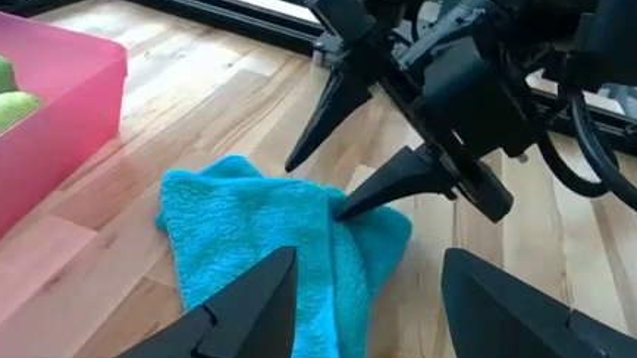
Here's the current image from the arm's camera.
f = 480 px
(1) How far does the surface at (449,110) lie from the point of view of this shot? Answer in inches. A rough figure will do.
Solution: Approx. 10 in.
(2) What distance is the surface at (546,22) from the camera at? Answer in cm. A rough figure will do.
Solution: Approx. 24 cm.
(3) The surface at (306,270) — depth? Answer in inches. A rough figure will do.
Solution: Approx. 12 in.
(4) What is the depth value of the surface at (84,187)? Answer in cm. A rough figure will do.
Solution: Approx. 33 cm.
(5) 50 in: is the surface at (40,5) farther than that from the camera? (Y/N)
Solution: N.
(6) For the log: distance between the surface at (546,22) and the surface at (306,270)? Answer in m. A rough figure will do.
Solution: Approx. 0.19 m.
